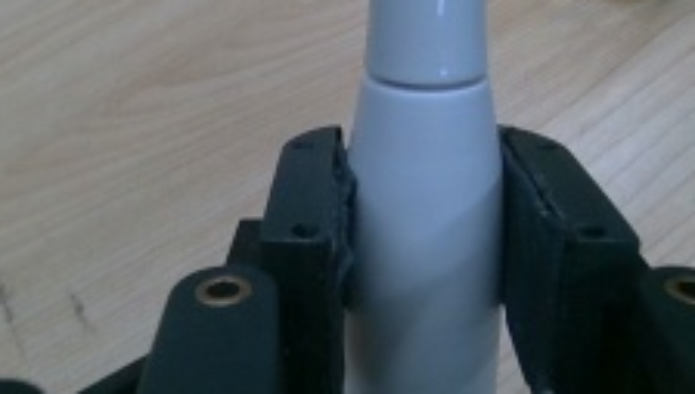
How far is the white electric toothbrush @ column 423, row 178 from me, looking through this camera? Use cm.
Roughly 8.6 cm.
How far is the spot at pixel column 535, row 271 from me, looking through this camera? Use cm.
Roughly 8.3 cm.
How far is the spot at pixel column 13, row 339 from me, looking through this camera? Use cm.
Roughly 22.3 cm.
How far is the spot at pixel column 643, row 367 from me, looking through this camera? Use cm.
Roughly 7.1 cm.
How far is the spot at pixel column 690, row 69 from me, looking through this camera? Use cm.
Roughly 25.0 cm.
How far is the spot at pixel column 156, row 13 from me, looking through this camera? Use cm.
Roughly 27.3 cm.
